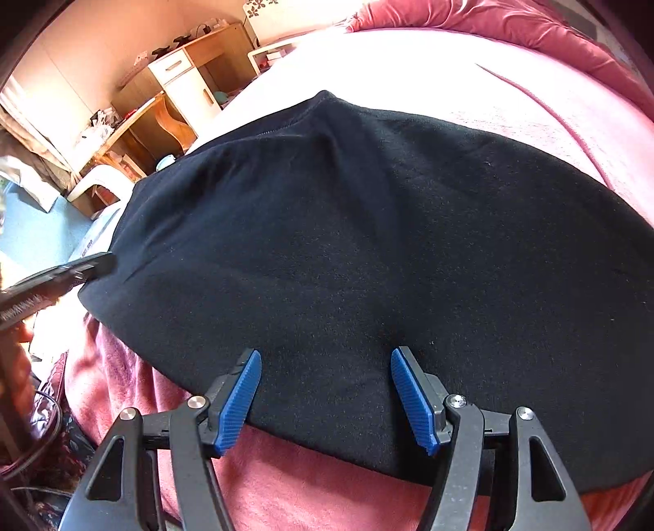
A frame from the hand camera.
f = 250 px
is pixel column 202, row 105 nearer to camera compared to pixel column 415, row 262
no
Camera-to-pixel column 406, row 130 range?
about 13.1 cm
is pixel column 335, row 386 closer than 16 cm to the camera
yes
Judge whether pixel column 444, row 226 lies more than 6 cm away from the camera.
yes
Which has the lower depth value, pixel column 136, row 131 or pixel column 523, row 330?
pixel column 523, row 330
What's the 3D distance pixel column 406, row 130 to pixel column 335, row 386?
about 15.0 cm
